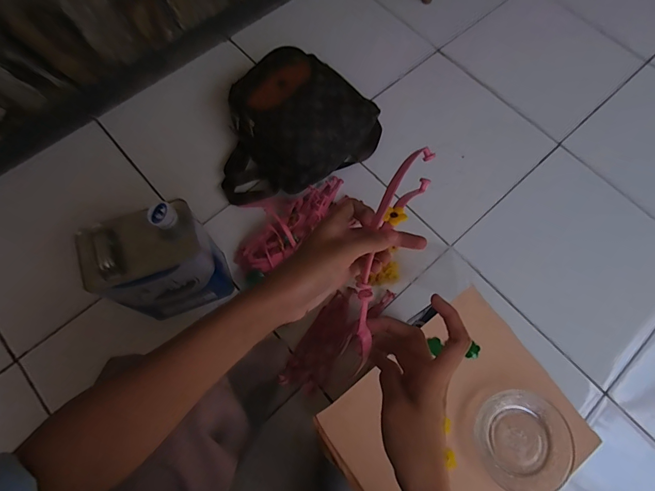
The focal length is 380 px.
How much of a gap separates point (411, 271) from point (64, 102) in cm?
82.2

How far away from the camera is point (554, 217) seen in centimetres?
83.8

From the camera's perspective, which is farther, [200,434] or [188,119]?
[188,119]

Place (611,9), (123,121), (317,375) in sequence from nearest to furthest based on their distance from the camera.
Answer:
1. (317,375)
2. (123,121)
3. (611,9)

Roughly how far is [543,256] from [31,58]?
3.682 feet

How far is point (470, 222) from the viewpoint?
824 mm

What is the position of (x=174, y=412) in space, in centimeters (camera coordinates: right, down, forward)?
(-11.2, 12.3, 27.8)

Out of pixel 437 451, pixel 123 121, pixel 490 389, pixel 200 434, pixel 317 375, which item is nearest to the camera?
pixel 437 451

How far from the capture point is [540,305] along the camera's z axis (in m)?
0.834

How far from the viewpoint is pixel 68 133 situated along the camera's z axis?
85.7cm

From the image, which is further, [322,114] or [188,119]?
[188,119]

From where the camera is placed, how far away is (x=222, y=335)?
270 mm

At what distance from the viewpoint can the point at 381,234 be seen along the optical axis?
301 millimetres

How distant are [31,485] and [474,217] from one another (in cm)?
80.8

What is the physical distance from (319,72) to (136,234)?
1.523ft

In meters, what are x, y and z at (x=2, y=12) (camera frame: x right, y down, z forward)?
(-0.554, -0.397, 0.643)

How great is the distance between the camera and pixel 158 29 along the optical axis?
0.844 metres

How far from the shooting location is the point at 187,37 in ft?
2.949

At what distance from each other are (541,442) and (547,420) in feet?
0.089

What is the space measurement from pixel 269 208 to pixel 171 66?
46.2cm

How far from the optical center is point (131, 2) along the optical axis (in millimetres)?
775

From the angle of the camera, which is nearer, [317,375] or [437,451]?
[437,451]

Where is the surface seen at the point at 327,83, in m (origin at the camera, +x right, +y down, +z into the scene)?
(0.000, -0.322, 0.748)
